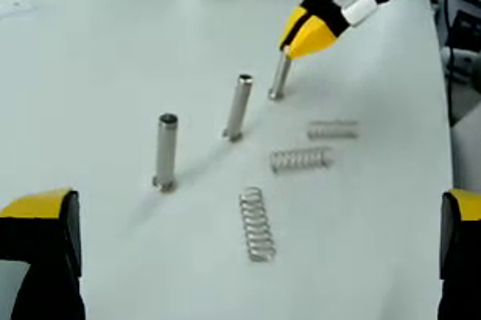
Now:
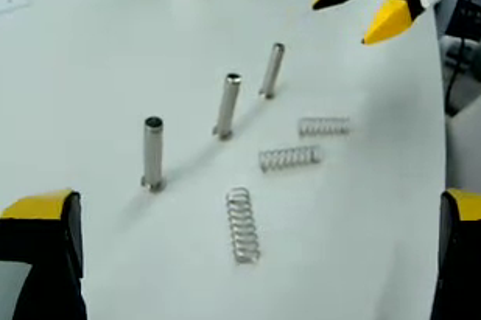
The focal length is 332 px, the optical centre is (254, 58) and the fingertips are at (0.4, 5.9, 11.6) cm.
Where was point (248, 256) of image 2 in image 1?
[262, 254]
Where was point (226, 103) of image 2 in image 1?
[237, 104]
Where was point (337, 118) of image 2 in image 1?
[345, 122]
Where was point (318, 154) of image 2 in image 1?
[328, 156]
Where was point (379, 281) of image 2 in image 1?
[390, 280]
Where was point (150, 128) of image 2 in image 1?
[165, 124]
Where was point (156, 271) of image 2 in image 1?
[168, 269]
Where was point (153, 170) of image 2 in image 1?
[165, 169]
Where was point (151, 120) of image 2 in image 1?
[166, 117]
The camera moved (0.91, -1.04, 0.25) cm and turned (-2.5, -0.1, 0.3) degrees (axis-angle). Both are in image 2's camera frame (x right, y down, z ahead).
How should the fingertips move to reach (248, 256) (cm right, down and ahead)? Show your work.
Same point in image 1: (262, 254)
Lens distortion: large, but it mostly cancels out here
Corrected for the turn = (262, 254) rotated by (2.5, 0.1, -0.3) degrees = (263, 235)
Shift in y = 235 − 256 = -21 px
Pixels from centre = 235 − 58 = 177 px
Depth = (focal length × move down − pixels from centre × move ahead) / shift = (332 × (-1.04) − 177 × 0.25) / (-21) = (-345.28 − 44.25) / (-21) = -389.53 / (-21) = 18.5 cm
Right of the camera ≈ -0.4 cm
Down from the camera ≈ 12.7 cm
Offset = (right, down, depth) − fingertips = (-0.4, 12.7, 18.5) − (0.4, 5.9, 11.6) = (-0.8, 6.8, 6.9) cm
Is that point where the fingertips would close? no
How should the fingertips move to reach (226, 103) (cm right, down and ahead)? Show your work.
Same point in image 1: (237, 104)
Lens distortion: small
Corrected for the turn = (237, 104) rotated by (2.5, 0.1, -0.3) degrees = (238, 89)
Shift in y = 89 − 103 = -14 px
Pixels from centre = 89 − 58 = 31 px
Depth = (focal length × move down − pixels from centre × move ahead) / shift = (332 × (-1.04) − 31 × 0.25) / (-14) = (-345.28 − 7.75) / (-14) = -353.03 / (-14) = 25.2 cm
Right of the camera = (x − centre x) × depth / focal length = (226 − 254) × 25.2 / 332 = -2.1 cm
Down from the camera = (y − centre y) × depth / focal length = (103 − 58) × 25.2 / 332 = 3.4 cm
Offset = (right, down, depth) − fingertips = (-2.1, 3.4, 25.2) − (0.4, 5.9, 11.6) = (-2.5, -2.5, 13.6) cm
Is that point where the fingertips would close? no
